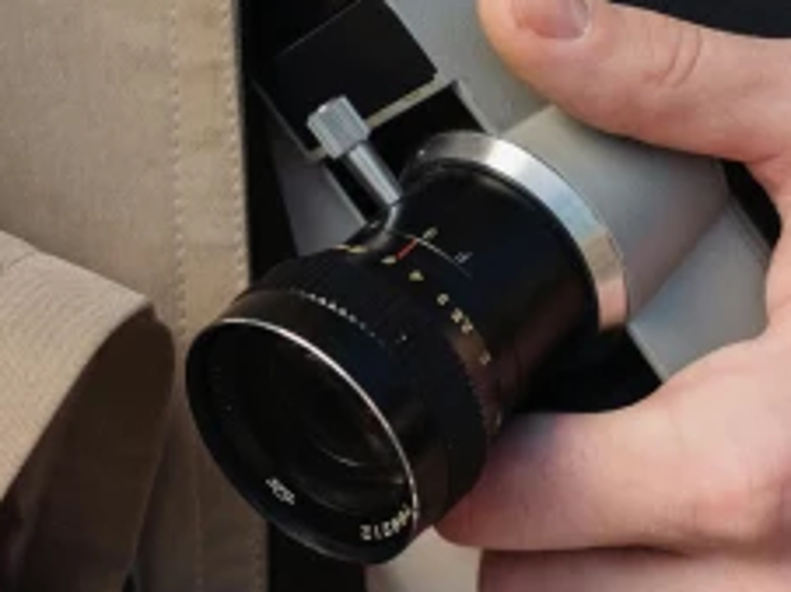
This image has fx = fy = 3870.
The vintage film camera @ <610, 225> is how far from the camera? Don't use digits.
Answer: Twenty-three inches
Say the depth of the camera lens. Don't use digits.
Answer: Twenty-one inches
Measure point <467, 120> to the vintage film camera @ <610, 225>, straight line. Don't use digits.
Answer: One inch
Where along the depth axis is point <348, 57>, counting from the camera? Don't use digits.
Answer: Twenty-four inches
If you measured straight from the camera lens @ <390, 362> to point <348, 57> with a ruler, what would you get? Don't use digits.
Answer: Three inches
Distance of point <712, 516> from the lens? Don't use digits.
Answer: Twenty-three inches
